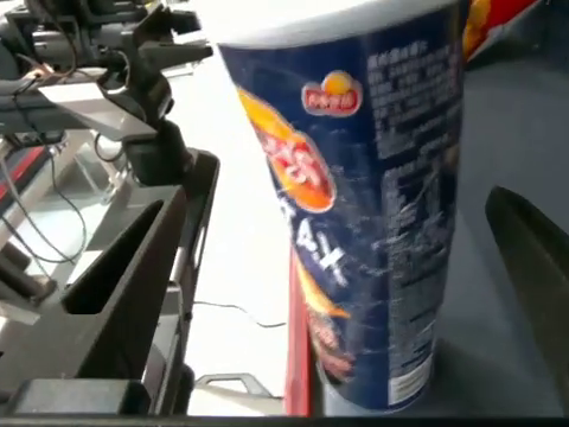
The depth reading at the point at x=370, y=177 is 0.10 m.
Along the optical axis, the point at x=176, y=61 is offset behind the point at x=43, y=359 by 0.36 m.
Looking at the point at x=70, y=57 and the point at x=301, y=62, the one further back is the point at x=70, y=57.
